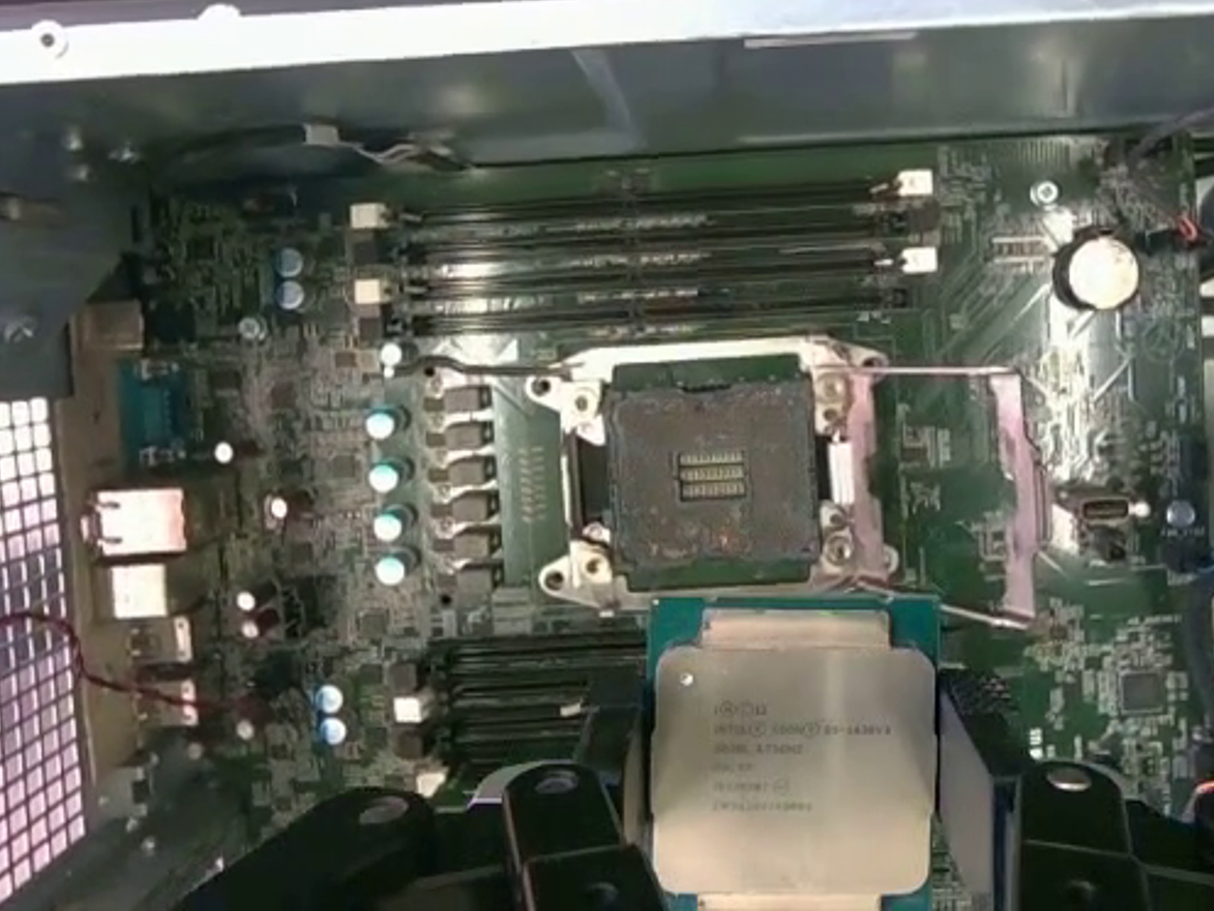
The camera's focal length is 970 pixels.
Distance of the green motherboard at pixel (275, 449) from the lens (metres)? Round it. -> The green motherboard at pixel (275, 449) has a depth from the camera of 0.28 metres.
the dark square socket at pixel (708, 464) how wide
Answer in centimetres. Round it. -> A gripper closing on the dark square socket at pixel (708, 464) needs an opening of about 6 centimetres.
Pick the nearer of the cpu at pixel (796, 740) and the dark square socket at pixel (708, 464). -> Between the cpu at pixel (796, 740) and the dark square socket at pixel (708, 464), the one closer to the camera is the cpu.
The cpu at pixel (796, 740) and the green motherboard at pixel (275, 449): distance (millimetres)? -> distance from the cpu at pixel (796, 740) to the green motherboard at pixel (275, 449) is roughly 200 millimetres
